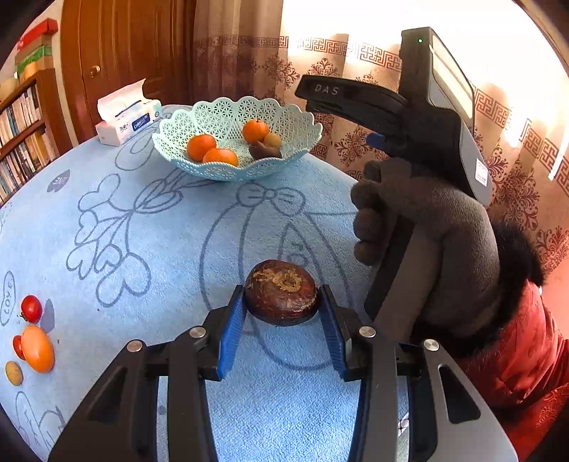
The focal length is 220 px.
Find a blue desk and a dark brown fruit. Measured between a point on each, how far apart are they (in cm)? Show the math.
Blue desk: at (142, 220), depth ≈ 19.8 cm
Dark brown fruit: at (280, 291), depth ≈ 11.2 cm
Offset across the image ≈ 15.5 cm
Depth offset = 19.8 - 11.2 = 8.6 cm
Straight-line distance = sqrt(offset across the image^2 + depth offset^2) = sqrt(15.5^2 + 8.6^2) = 17.7 cm
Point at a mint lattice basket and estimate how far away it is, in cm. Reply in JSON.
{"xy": [302, 122], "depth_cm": 29.1}
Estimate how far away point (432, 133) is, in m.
0.077
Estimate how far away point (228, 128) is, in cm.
32.0
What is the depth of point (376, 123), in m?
0.109
